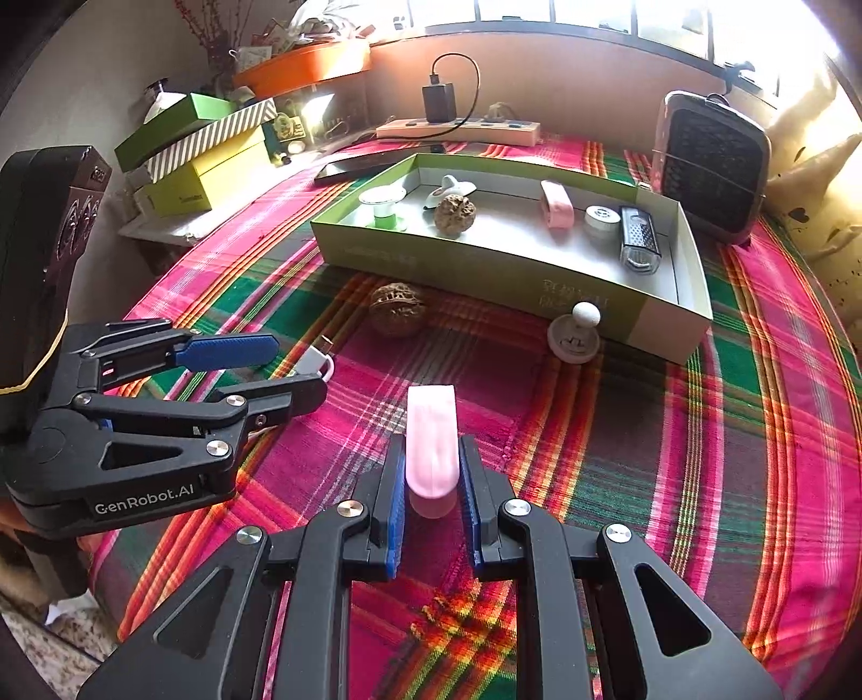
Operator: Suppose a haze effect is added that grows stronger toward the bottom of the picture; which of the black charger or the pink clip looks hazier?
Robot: the pink clip
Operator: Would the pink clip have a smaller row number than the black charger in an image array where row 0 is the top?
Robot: no
